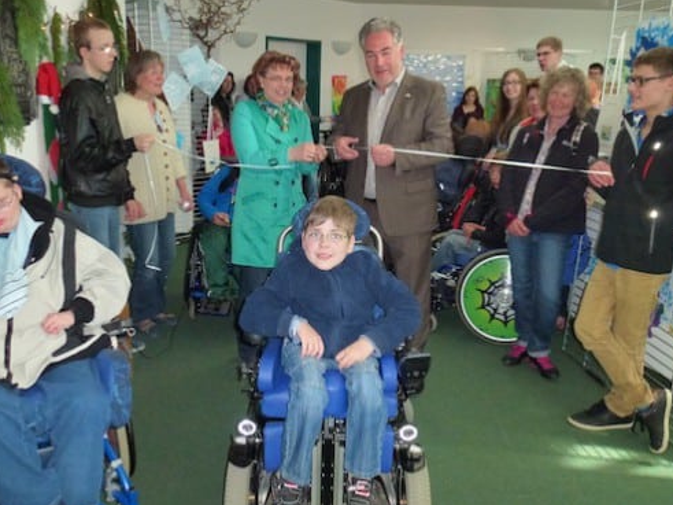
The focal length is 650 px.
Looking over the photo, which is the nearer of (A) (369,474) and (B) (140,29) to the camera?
(A) (369,474)

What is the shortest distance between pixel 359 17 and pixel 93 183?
6.69 metres

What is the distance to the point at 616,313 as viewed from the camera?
3.04 metres

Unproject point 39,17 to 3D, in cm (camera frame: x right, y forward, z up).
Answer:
(-152, 330, 120)

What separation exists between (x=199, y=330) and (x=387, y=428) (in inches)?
95.1

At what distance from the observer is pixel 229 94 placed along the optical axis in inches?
253

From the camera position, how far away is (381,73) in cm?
308

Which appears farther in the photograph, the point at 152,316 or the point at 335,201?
the point at 152,316

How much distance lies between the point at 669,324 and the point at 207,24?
4373mm

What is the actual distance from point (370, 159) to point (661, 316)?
5.24 feet

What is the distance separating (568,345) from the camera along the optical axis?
4.20m

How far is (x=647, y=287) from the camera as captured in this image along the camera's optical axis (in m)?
2.85

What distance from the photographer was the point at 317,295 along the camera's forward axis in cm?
228

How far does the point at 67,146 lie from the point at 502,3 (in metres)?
7.35

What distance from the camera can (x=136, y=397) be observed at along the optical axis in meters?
3.28

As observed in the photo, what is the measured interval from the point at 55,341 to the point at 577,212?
2.61 meters

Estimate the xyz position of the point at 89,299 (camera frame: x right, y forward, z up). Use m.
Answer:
(-0.81, 2.10, -0.16)

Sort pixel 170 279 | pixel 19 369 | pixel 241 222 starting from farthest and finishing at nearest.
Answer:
1. pixel 170 279
2. pixel 241 222
3. pixel 19 369

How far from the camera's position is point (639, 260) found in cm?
281

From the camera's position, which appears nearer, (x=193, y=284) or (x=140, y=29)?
(x=193, y=284)

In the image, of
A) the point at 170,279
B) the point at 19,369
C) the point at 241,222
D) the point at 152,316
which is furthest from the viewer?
the point at 170,279

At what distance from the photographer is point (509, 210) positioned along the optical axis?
3.65 m

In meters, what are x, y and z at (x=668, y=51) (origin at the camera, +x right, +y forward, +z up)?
(1.33, 2.70, 0.80)
